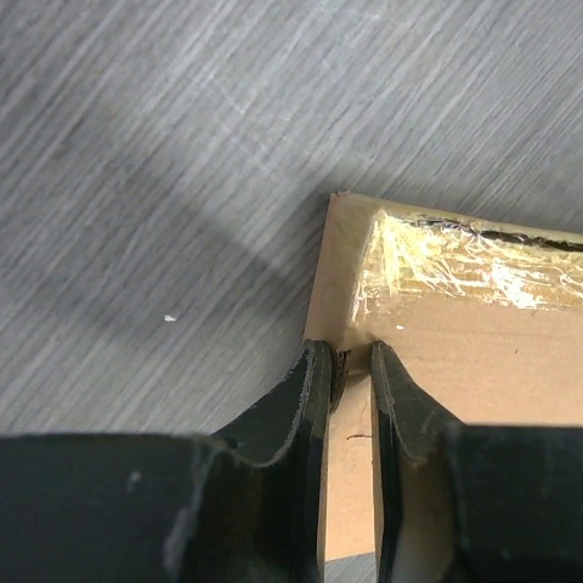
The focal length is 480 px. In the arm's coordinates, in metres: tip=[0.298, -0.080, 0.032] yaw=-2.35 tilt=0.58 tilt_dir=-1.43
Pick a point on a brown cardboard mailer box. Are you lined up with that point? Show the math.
Brown cardboard mailer box: at (521, 324)
Spot straight below the gripper: (348, 352)
Gap right in the image ≈ 0.062 m
Gap up in the image ≈ 0.001 m
Image right, in the arm's axes = (cos(yaw), sin(yaw)) = (cos(-2.35), sin(-2.35)) = (-0.703, -0.711)
Image up, in the arm's axes = (-sin(yaw), cos(yaw)) = (0.711, -0.703)
Move = gap right × image right + gap up × image up = 0.062 × (-0.703, -0.711) + 0.001 × (0.711, -0.703) = (-0.043, -0.045) m
Goal = tip + move = (0.298, -0.080) + (-0.043, -0.045) = (0.255, -0.125) m
Distance to move = √((-0.043)² + (-0.045)²) = 0.062 m
Lined up (within 0.02 m)? 0.062 ≥ 0.02, so no
